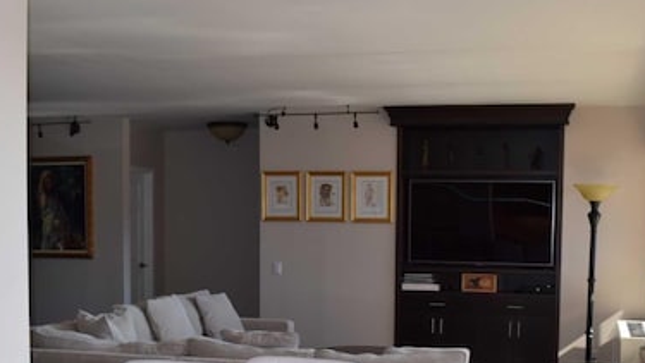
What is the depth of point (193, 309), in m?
7.594
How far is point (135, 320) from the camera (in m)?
6.738
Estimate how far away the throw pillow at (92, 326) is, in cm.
589.8
